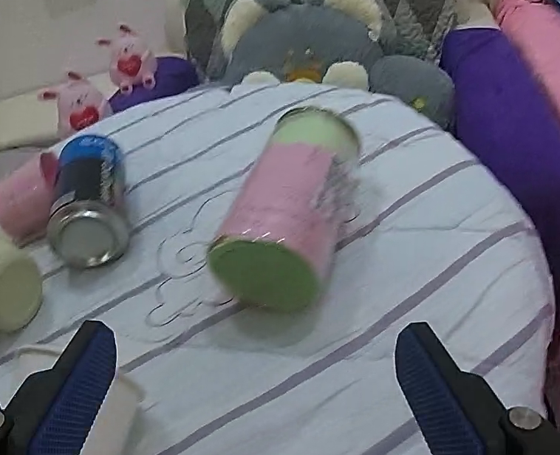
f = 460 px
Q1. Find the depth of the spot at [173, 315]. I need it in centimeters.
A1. 28.6 cm

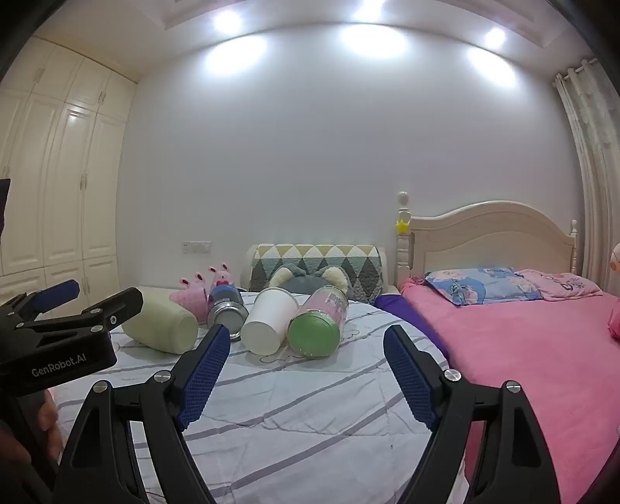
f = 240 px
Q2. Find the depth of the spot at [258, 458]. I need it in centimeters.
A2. 12.6 cm

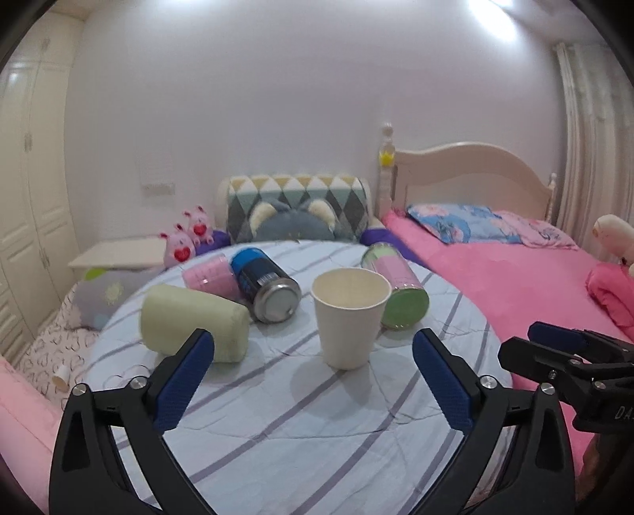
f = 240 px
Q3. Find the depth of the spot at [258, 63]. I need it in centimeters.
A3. 95.0 cm

